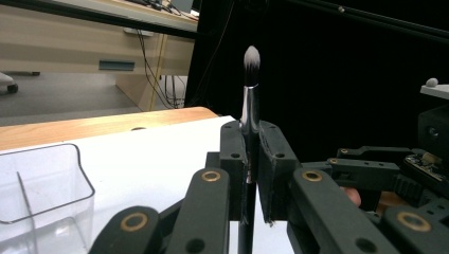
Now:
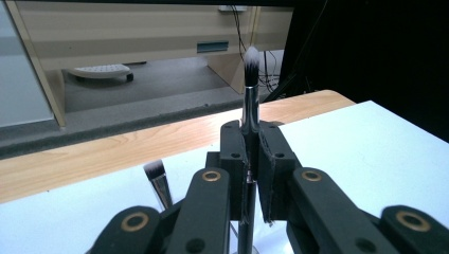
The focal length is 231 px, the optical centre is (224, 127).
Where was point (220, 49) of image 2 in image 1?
[125, 68]
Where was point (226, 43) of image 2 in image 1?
[131, 64]
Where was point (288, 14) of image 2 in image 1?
[191, 44]
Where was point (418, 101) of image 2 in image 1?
[288, 124]
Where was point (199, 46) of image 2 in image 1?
[102, 63]
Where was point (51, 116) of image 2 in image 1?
out of view
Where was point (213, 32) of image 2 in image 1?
[117, 51]
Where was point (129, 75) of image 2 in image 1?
[12, 86]
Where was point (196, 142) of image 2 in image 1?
[51, 141]
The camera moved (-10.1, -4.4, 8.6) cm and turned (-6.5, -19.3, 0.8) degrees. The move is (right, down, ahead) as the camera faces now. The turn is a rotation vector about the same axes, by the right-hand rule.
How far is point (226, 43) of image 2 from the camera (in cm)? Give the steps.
In image 1: (131, 64)
Lens distortion: small
Without the rotation = (131, 64) rotated by (6.5, 19.3, -0.8) degrees = (211, 41)
Shift in x = 211 - 226 = -15 px
Pixels from centre = 211 - 224 = -13 px
Depth = (focal length * move right - pixels from centre * move ahead) / shift = (231 * (-10.1) - (-13) * 8.6) / (-15) = (-2333.1 - (-111.8)) / (-15) = -2221.3 / (-15) = 148.1 cm
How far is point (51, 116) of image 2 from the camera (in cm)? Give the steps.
In image 1: out of view, so can't triangulate
Depth ~ 116.5 cm
